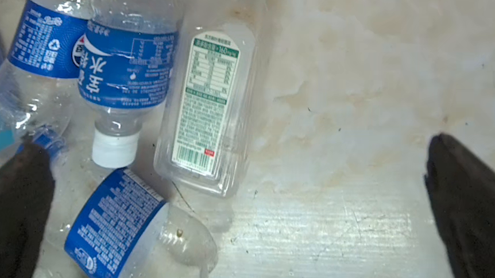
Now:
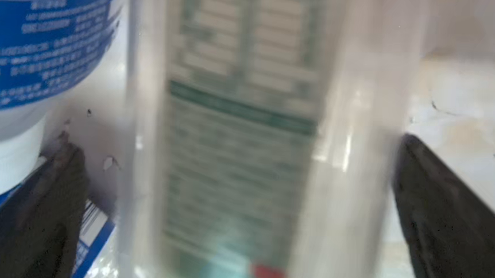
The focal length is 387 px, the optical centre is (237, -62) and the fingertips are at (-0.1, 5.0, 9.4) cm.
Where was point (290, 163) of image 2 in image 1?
[219, 113]
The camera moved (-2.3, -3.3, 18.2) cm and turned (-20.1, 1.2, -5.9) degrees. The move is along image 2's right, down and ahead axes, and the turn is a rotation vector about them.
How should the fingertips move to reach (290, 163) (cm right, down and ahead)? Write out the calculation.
Same point in image 1: (219, 113)
Lens distortion: small
With the camera's turn undone = (219, 113) rotated by (20.1, -1.2, 5.9) degrees = (203, -36)
Shift in y = -36 − 163 = -199 px
Pixels from centre = -36 − (-62) = 26 px
Depth = (focal length × move down − pixels from centre × move ahead) ÷ shift = (387 × (-3.3) − 26 × 18.2) ÷ (-199) = (-1277.1 − 473.2) ÷ (-199) = -1750.3 ÷ (-199) = 8.8 cm
Right of the camera ≈ 1.2 cm
Down from the camera ≈ 4.8 cm
From the fingertips = (right, down, depth) − fingertips = (1.2, 4.8, 8.8) − (-0.1, 5.0, 9.4) = (1.3, -0.2, -0.6) cm
Between the fingers? yes
